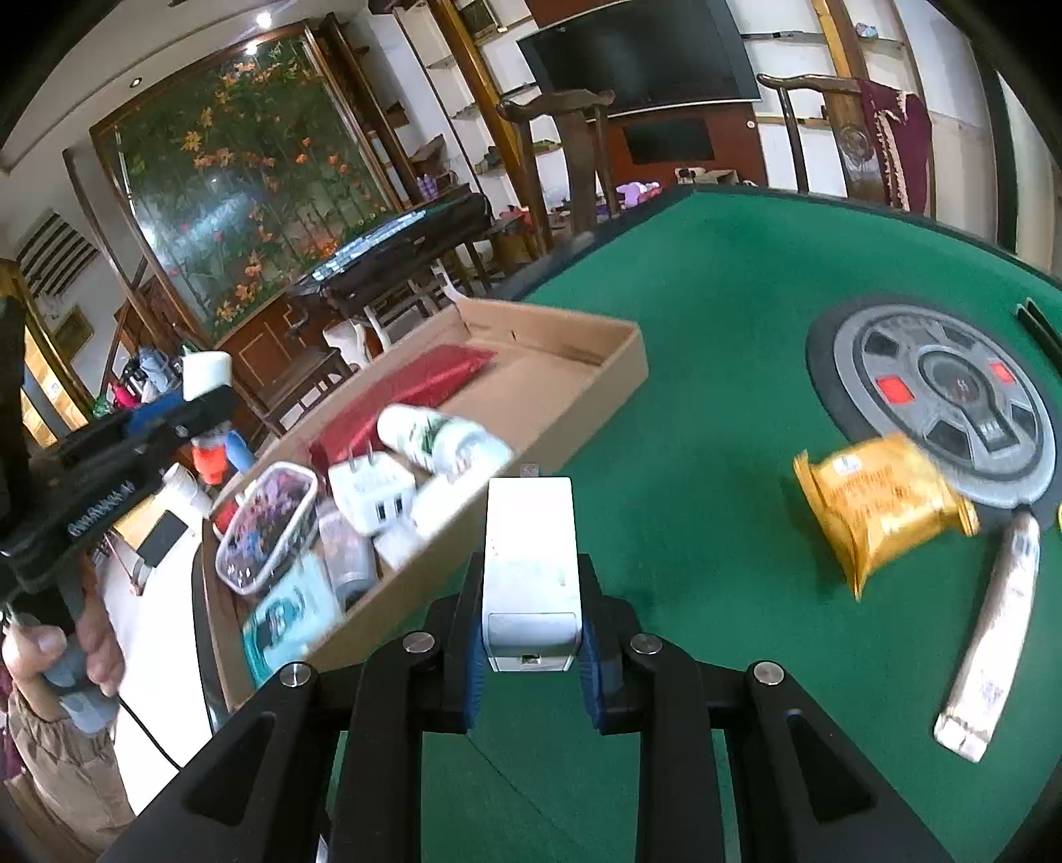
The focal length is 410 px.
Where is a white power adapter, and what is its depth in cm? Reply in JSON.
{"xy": [530, 571], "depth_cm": 9.6}
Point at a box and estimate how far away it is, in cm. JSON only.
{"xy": [598, 386], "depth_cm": 20.7}
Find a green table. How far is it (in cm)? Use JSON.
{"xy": [697, 346], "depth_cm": 25.3}
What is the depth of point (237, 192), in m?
1.817
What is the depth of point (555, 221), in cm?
216.7
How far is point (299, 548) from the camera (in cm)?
22.2
